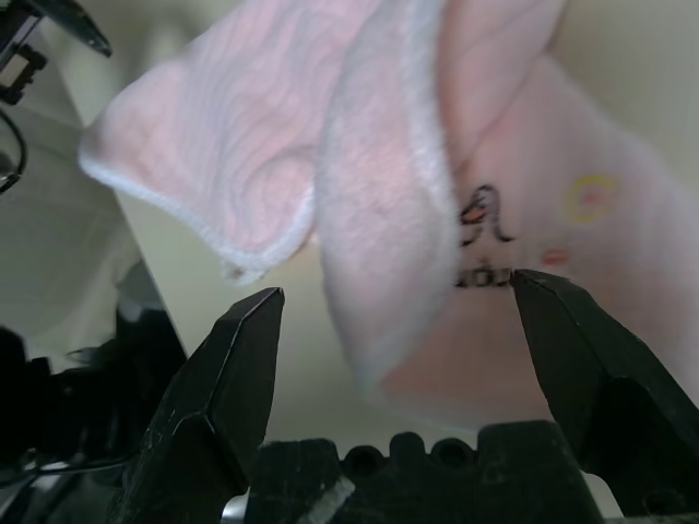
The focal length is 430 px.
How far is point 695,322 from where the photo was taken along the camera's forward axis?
0.410 feet

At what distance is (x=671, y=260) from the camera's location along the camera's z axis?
0.426 feet

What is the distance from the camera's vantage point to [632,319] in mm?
133

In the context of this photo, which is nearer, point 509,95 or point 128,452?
point 509,95

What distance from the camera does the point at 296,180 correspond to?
0.634 ft

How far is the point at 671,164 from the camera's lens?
0.133 m

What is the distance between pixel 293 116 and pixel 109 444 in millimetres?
319

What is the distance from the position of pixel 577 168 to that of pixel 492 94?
1.51 inches

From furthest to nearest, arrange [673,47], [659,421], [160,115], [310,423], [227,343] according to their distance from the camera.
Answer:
1. [160,115]
2. [310,423]
3. [673,47]
4. [227,343]
5. [659,421]

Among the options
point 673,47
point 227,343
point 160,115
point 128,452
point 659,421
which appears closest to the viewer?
point 659,421

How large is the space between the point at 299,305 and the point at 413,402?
2.67 inches

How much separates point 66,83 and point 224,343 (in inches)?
14.06

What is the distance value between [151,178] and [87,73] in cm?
15.3

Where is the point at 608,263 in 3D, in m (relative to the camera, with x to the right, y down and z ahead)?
(0.086, 0.001, 0.138)

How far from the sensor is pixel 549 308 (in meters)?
0.101

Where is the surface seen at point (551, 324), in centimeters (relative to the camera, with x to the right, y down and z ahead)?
(4.9, 1.5, 10.1)

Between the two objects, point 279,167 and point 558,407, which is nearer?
point 558,407

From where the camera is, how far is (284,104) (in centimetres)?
21.0

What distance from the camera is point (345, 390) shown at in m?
0.181

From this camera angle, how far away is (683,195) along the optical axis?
13.1 cm

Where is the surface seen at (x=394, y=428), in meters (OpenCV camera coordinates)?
(0.020, 0.065, 0.167)

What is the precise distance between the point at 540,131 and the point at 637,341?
90 mm

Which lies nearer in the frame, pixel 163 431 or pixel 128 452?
pixel 163 431
